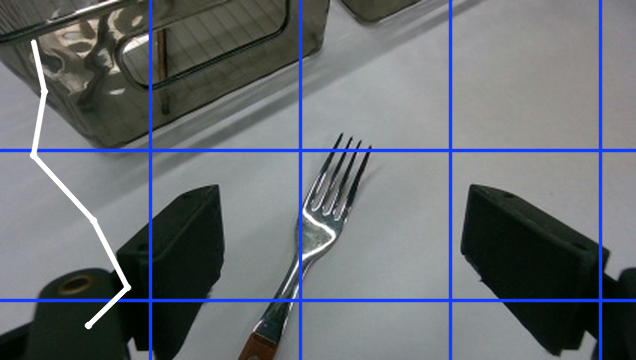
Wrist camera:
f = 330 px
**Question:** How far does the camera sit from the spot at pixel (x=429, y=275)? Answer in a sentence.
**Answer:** Looking through the camera, the spot at pixel (x=429, y=275) is about 165 millimeters away.

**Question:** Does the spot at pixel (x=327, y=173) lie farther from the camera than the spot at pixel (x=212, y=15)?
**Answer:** No.

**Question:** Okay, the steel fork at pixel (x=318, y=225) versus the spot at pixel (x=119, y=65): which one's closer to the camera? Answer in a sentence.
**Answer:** Of the spot at pixel (x=119, y=65) and the steel fork at pixel (x=318, y=225), the one nearer the lens is the spot at pixel (x=119, y=65).

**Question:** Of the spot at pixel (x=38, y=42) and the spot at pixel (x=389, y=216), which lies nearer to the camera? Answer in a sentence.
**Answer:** Of the spot at pixel (x=38, y=42) and the spot at pixel (x=389, y=216), the one in front from the camera's view is the spot at pixel (x=38, y=42).

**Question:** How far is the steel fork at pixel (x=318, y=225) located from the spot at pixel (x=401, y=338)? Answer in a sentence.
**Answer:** Measured point to point, the steel fork at pixel (x=318, y=225) and the spot at pixel (x=401, y=338) are 66 millimeters apart.

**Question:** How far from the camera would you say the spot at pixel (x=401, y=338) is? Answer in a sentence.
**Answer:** The picture puts the spot at pixel (x=401, y=338) at a depth of 152 millimeters.

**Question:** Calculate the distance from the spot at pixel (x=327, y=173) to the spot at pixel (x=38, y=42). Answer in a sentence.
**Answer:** The spot at pixel (x=327, y=173) and the spot at pixel (x=38, y=42) are 131 millimeters apart.

